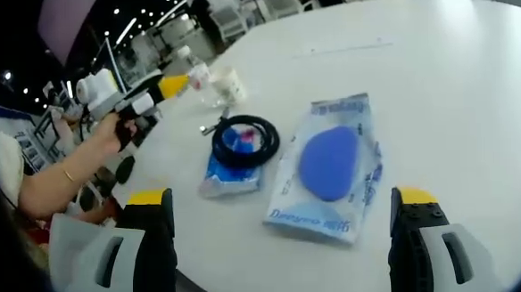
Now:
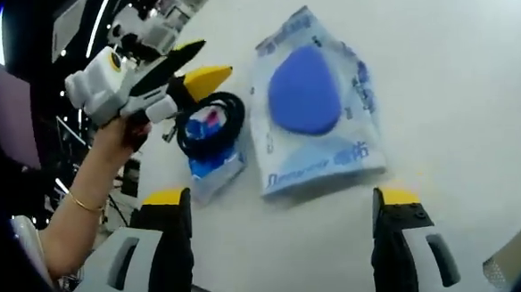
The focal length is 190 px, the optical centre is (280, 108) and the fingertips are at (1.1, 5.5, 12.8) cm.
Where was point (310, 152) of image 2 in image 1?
[311, 209]
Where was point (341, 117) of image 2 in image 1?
[344, 198]
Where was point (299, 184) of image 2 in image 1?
[294, 227]
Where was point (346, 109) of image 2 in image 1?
[351, 194]
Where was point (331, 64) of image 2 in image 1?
[359, 154]
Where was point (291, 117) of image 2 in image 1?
[311, 177]
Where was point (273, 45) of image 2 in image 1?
[326, 110]
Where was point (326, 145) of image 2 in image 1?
[324, 211]
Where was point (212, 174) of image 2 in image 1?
[229, 183]
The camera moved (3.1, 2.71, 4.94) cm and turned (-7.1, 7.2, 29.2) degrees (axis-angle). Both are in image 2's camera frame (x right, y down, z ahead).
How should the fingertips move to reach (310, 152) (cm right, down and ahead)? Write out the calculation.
In image 1: (311, 209)
Lens distortion: too large to triangulate
Depth by eye ≈ 15.9 cm
Right of the camera ≈ 2.6 cm
Down from the camera ≈ 3.9 cm
Offset = (right, down, depth) - fingertips = (2.6, 3.9, 15.9) - (1.1, 5.5, 12.8) = (1.5, -1.6, 3.1) cm
Between the fingers? no
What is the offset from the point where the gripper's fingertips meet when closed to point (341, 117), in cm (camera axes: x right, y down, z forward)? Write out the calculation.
In image 1: (344, 198)
Lens distortion: too large to triangulate
Depth by eye ≈ 15.5 cm
Right of the camera ≈ 5.2 cm
Down from the camera ≈ 0.8 cm
Offset = (right, down, depth) - fingertips = (5.2, 0.8, 15.5) - (1.1, 5.5, 12.8) = (4.1, -4.7, 2.7) cm
Between the fingers? no
